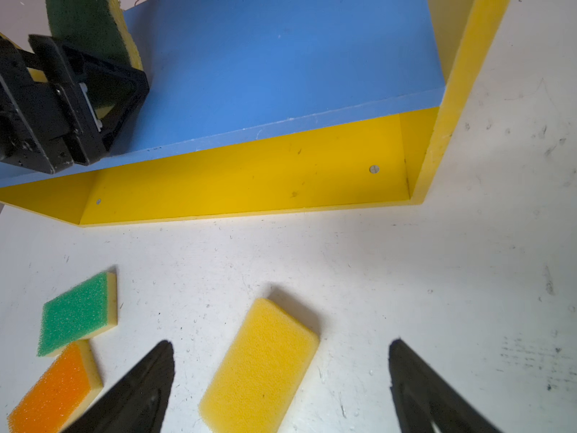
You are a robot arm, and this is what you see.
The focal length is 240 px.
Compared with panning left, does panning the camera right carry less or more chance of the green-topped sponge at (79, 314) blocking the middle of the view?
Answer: Less
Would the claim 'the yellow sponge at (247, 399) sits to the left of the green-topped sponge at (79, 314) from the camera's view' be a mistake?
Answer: Yes
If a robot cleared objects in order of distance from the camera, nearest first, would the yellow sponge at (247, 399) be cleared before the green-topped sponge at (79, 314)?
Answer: Yes
